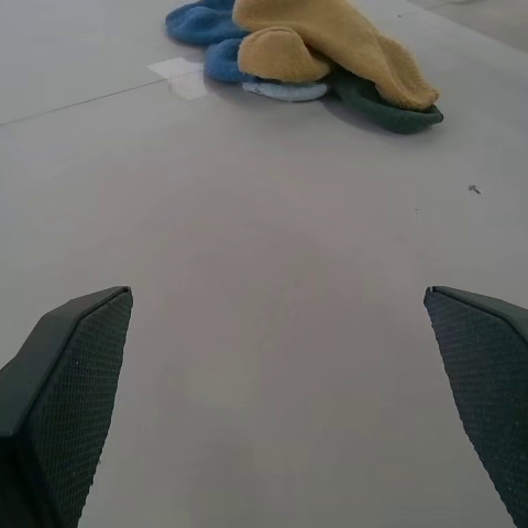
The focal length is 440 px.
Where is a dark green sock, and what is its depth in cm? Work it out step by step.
Location: (354, 90)
Opposite edges: (330, 85), (430, 125)
Apparent span = √((430 - 330)² + (125 - 85)²) = 108 px
Actual span ≈ 7.8 cm
Depth = focal length × actual span / apparent span = 440 × 7.8 / 108 = 31.8 cm
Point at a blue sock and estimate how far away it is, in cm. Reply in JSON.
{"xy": [202, 22], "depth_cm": 36.7}
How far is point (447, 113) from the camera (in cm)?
33.4
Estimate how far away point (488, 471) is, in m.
0.078
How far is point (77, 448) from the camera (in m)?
0.070
